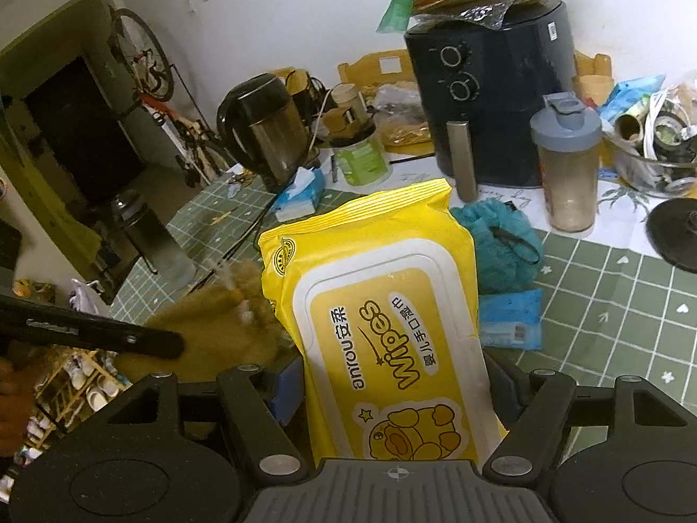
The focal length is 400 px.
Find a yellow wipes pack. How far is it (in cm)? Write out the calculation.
Position in the image: (371, 285)
Endpoints: (304, 357), (476, 317)
Size in pixels = √((476 - 304)² + (357 - 317)²) = 177 px
Real size ≈ 6.0 cm
Distance = focal length · real size / size in pixels = 400 · 6.0 / 177 = 13.6 cm
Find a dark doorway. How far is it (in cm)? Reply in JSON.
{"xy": [90, 144], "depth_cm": 319.9}
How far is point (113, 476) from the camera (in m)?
0.05
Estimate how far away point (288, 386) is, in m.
0.11
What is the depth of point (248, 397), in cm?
8.8
